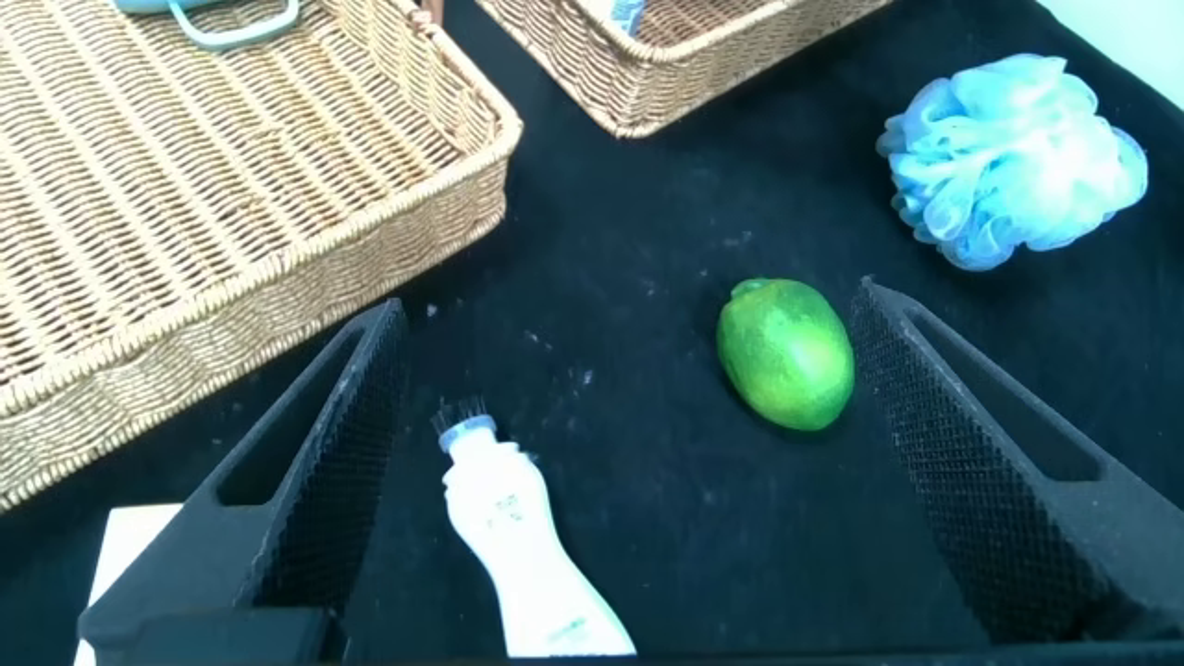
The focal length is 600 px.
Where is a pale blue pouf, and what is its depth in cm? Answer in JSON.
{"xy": [1016, 158], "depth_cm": 35.2}
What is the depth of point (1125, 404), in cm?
38.6
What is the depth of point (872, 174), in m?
0.439
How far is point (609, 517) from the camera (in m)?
0.289
